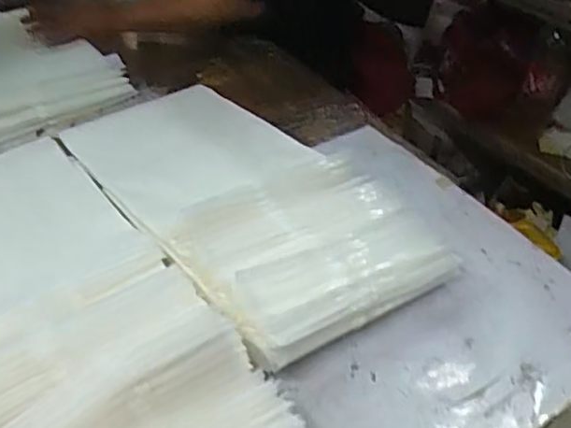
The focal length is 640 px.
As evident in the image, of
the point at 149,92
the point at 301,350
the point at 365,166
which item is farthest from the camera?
the point at 149,92

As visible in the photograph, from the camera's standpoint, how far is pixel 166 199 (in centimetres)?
83.7

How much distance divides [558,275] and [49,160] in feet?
2.33

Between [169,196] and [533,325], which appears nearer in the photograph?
[533,325]

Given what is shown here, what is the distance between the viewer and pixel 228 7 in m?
1.19

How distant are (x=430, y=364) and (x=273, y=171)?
1.008ft

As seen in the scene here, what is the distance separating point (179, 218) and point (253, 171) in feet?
0.37

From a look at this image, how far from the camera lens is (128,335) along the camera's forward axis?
23.28 inches

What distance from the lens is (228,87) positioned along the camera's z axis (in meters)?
1.15

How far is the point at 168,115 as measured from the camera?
1038 mm

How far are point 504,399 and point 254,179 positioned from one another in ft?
1.21

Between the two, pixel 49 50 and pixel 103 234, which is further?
pixel 49 50

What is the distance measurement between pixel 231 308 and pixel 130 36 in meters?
0.96

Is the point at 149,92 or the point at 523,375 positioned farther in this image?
the point at 149,92

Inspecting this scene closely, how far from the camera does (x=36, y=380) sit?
0.55m

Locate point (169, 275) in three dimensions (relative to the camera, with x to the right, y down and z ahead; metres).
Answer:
(-0.123, 0.065, 0.671)

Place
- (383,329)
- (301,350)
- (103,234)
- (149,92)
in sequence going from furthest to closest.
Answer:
(149,92)
(103,234)
(383,329)
(301,350)

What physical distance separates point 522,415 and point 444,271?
0.549ft

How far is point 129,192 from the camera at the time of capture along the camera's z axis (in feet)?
2.82

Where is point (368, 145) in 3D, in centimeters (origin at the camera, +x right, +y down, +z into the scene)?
(12.2, -10.1, 94.2)

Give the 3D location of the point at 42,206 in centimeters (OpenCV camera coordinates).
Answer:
(-32.9, -1.0, 84.8)

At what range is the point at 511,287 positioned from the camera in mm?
740

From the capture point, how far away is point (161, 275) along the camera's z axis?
674 mm
